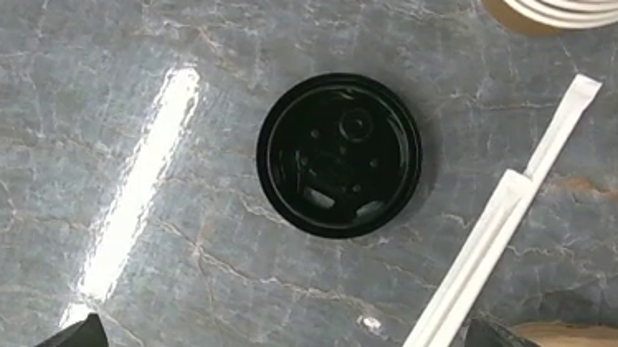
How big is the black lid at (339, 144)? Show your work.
Actual size: about 8.8 cm
Edges: (339, 75), (339, 237)
Size in the image = 237 - 75 = 162 px
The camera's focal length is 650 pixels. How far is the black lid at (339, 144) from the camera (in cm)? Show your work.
Depth = focal length * actual size / size in the image = 650 * 8.8 / 162 = 35.3 cm
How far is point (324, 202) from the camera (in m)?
0.372
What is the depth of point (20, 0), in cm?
39.4
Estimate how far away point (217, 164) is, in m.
0.387
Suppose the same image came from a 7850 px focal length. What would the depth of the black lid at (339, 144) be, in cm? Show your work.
Depth = focal length * actual size / size in the image = 7850 * 8.8 / 162 = 426.4 cm
